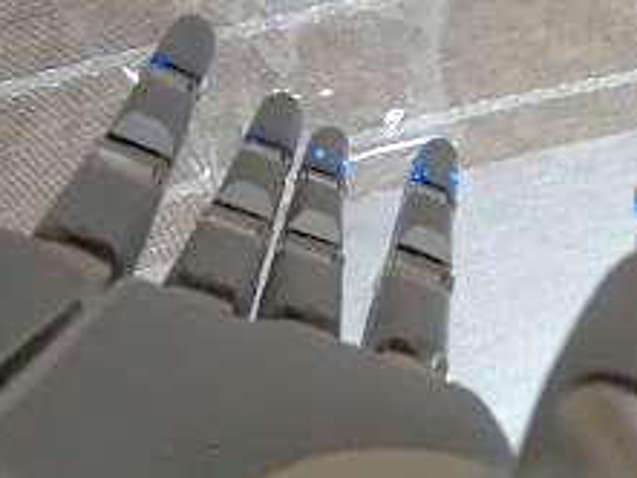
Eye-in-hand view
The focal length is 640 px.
How far is the surface at (474, 107) from me, looking through this camera, in centimeters?
59.3 centimetres
Has the surface at (500, 151) got more than 30 centimetres of space between it and the camera?
yes
Give me the depth of the surface at (560, 191). Report lengths in centimeters.
64.6 centimetres
Depth-wise, the surface at (108, 82) or the surface at (367, 260): which comes first?
the surface at (108, 82)
camera to the surface at (419, 105) distance pls
Report lengths in centimeters.
57.8 centimetres
The surface at (618, 217): less than 100 centimetres from camera?
yes
dist the surface at (560, 191) to the surface at (419, 105), in centimeters?
18.6 centimetres
